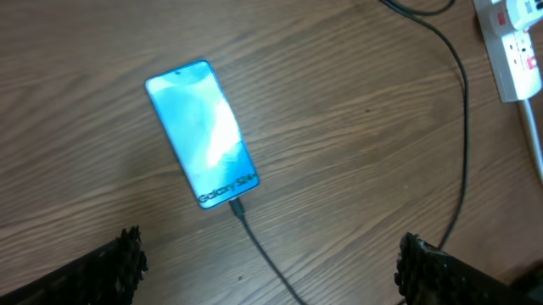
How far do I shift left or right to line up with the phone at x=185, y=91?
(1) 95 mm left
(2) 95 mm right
(1) 95 mm left
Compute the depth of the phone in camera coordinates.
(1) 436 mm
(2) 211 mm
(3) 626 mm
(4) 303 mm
(4) 303 mm
